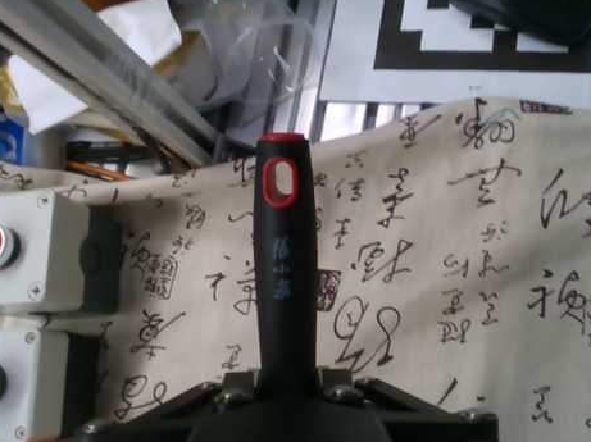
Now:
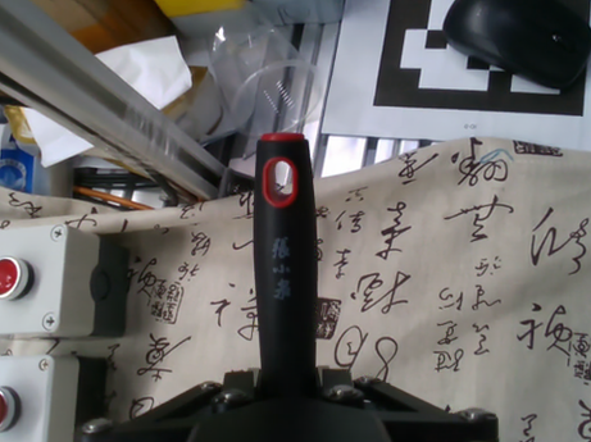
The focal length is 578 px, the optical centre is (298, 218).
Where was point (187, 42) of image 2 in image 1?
[181, 12]
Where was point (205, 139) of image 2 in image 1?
[200, 104]
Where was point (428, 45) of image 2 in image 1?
[430, 5]
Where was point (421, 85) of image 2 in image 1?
[423, 47]
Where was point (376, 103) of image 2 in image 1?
[376, 67]
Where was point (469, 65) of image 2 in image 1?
[473, 25]
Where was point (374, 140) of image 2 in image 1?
[375, 105]
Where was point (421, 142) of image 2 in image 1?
[423, 106]
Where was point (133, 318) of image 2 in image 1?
[127, 294]
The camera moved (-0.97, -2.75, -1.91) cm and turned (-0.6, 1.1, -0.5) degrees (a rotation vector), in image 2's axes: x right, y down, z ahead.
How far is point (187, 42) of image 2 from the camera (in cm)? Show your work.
Match in image 1: (181, 12)
Lens distortion: small
Without the rotation = (181, 12) rotated by (0.6, -1.1, 0.5) degrees = (171, 3)
Parallax in y = 3 - 42 = -39 px
Pixels from centre = 3 - 218 = -215 px
Depth = (focal length * move down - pixels from centre * move ahead) / parallax = (578 * (-2.75) - (-215) * (-1.91)) / (-39) = (-1589.5 - 410.65) / (-39) = -2000.15 / (-39) = 51.3 cm
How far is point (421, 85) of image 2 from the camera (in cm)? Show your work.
Match in image 1: (423, 47)
Lens distortion: small
Without the rotation = (423, 47) rotated by (0.6, -1.1, 0.5) degrees = (413, 42)
Parallax in y = 42 - 85 = -43 px
Pixels from centre = 42 - 218 = -176 px
Depth = (focal length * move down - pixels from centre * move ahead) / parallax = (578 * (-2.75) - (-176) * (-1.91)) / (-43) = (-1589.5 - 336.16) / (-43) = -1925.66 / (-43) = 44.8 cm
